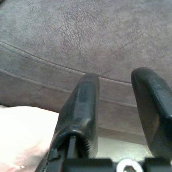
Question: what is distance of the pillow at 14,133 to the camera
Round it.
Answer: 9 inches

Question: How much distance separates the camera from point 89,90? Round it.
Answer: 3 inches

Question: How much farther from the camera is point 7,97 than point 151,44? Round it.
Answer: 3 inches

Question: Depth check: which is nearer the camera, point 170,72 or point 17,120?
Answer: Point 170,72

Question: Estimate how far from the lens point 67,33 is. Round it.
Answer: 8 inches

